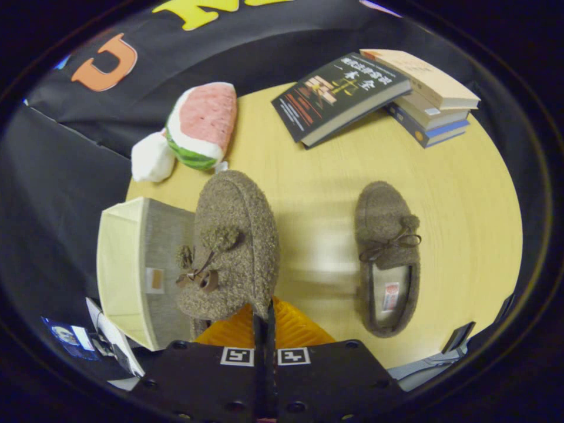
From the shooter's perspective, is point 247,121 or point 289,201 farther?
point 247,121

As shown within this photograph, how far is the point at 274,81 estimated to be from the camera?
490mm

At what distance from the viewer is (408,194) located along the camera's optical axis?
259 millimetres

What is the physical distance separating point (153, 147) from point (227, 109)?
0.228 metres

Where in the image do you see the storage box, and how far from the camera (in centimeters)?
[138,264], 17.8 centimeters

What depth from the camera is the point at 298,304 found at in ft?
0.861

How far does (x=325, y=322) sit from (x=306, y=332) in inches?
8.09

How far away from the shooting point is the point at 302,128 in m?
0.310

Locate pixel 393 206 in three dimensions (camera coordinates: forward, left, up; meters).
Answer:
(0.203, -0.137, 0.008)

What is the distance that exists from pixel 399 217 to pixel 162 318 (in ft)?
1.131

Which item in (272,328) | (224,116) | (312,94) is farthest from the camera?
(224,116)

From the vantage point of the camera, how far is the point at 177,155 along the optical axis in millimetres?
339

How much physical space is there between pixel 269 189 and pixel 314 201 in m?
0.088

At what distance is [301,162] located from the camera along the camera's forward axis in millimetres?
343

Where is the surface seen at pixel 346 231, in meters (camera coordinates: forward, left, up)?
(0.278, -0.099, -0.035)

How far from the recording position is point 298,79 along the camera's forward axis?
48.0cm

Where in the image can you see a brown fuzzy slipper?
(235,229)

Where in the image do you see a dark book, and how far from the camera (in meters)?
[338, 97], 0.265 meters

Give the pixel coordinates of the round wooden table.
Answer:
[453, 194]

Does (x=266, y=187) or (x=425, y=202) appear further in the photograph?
(x=266, y=187)

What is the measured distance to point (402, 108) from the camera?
0.247 m

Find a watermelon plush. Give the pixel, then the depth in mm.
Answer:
(203, 123), 320 mm
